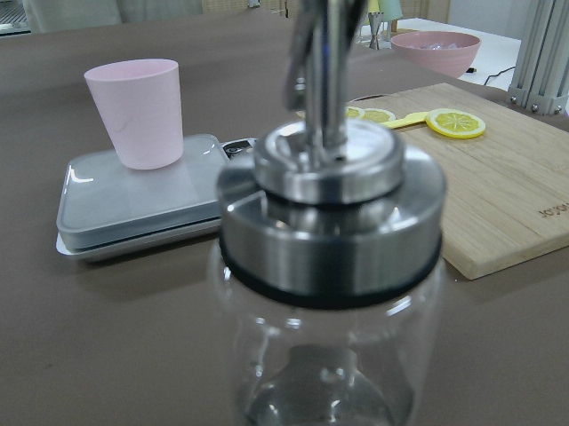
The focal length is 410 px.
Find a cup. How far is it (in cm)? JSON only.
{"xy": [135, 93], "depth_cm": 32.2}
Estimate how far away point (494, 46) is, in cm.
124.4
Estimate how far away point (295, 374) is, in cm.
18.2
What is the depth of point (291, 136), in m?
0.13
